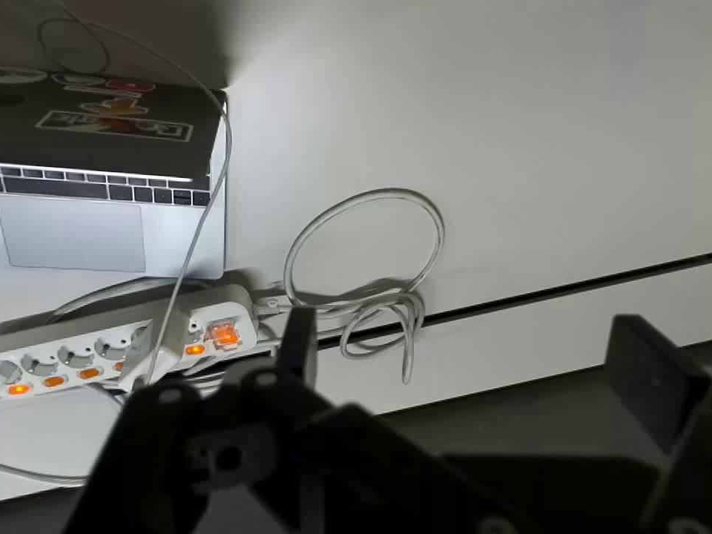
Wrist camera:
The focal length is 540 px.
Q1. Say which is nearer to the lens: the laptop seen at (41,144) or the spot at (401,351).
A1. laptop seen at (41,144)

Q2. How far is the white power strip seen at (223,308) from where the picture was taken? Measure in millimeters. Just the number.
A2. 618

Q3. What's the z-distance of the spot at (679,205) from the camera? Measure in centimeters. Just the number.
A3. 67.9

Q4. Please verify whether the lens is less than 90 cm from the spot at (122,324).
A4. yep

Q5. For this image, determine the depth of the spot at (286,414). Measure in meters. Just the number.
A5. 0.103

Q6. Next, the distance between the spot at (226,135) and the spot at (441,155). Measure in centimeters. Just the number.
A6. 22.8

